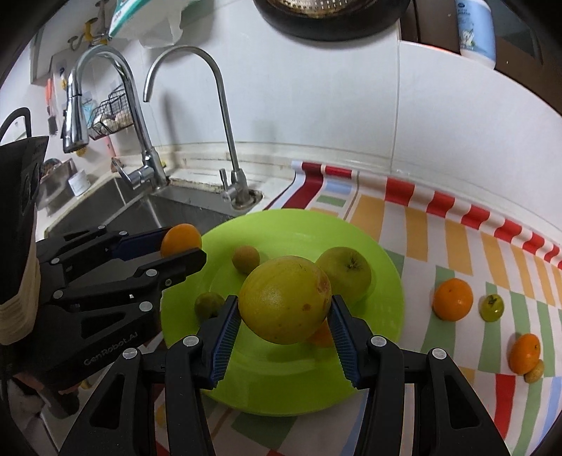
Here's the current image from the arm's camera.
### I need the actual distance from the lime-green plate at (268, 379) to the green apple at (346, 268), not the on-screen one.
around 10.0 cm

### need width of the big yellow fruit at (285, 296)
around 4.3 cm

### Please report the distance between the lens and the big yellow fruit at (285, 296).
around 9.3 cm

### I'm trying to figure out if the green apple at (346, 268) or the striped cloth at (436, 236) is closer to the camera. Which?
the green apple

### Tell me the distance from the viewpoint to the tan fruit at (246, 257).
around 20.1 cm

